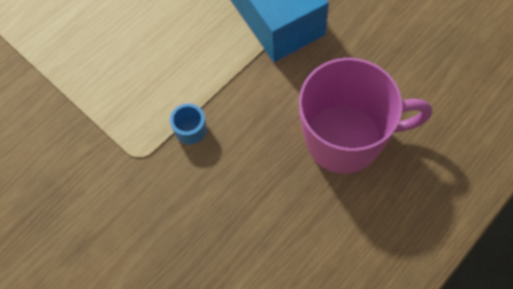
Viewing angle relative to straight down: 23 deg
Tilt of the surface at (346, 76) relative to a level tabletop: 85 deg
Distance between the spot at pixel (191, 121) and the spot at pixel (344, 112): 15 cm
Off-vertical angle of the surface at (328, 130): 90 deg
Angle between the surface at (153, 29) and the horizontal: 0 deg
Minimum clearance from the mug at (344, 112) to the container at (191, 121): 9 cm
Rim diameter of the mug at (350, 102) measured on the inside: 8 cm
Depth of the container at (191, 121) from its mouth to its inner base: 2 cm
